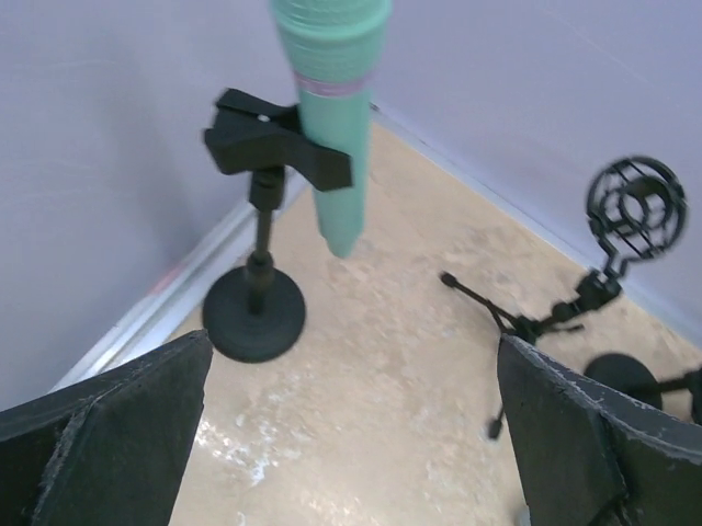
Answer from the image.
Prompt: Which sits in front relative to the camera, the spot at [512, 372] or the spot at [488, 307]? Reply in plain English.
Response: In the depth comparison of the spot at [512, 372] and the spot at [488, 307], the closer one is the spot at [512, 372].

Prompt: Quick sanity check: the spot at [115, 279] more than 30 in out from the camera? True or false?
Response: false

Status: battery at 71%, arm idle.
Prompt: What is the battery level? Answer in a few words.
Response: 71%

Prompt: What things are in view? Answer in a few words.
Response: Green tapered object, black stands, small tripod, gripper fingers

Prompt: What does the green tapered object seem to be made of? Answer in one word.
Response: Plastic

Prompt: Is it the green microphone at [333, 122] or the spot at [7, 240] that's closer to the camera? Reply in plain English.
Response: Of the green microphone at [333, 122] and the spot at [7, 240], the camera is closer to the green microphone at [333, 122].

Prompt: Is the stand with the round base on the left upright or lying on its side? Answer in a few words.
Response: It is upright

